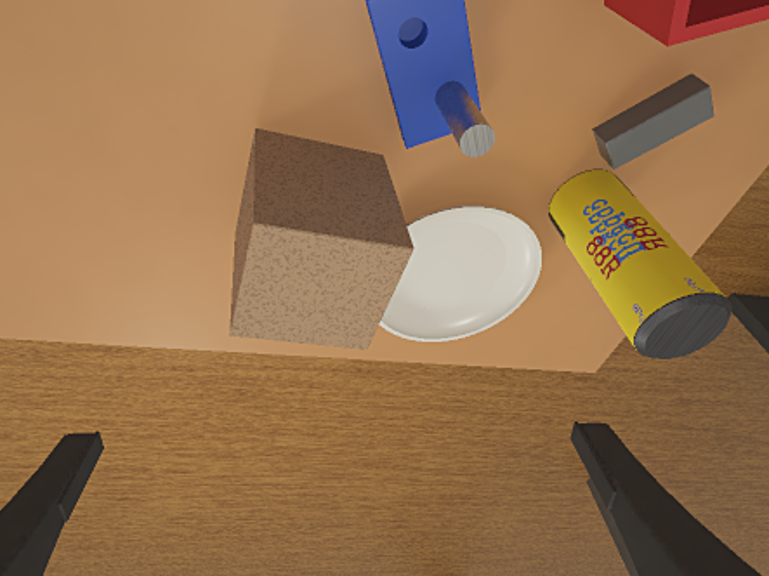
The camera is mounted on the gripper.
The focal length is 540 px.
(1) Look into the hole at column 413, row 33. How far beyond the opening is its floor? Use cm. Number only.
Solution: 1.2
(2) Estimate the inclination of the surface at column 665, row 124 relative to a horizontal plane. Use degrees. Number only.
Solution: 1
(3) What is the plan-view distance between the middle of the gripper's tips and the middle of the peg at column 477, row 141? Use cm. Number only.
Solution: 9.6
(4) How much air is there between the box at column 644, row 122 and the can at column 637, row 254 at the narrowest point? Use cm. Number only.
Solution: 0.9
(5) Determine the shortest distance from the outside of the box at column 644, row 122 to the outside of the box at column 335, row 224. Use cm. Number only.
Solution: 14.0
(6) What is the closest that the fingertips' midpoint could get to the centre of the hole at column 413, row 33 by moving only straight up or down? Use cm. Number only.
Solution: 6.5
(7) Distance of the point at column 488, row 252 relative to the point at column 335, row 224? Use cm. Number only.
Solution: 18.3
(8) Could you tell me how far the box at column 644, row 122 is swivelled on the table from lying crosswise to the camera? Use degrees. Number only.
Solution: 30
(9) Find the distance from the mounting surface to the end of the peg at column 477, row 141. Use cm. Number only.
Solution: 5.4
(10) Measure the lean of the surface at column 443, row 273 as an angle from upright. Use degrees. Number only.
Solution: 90
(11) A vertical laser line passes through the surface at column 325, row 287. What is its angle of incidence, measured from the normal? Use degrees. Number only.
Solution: 0
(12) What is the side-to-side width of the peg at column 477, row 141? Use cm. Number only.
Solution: 1.8
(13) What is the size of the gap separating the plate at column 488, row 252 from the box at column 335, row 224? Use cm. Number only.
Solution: 1.4
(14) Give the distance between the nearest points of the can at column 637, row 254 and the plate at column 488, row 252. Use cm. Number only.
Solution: 1.5
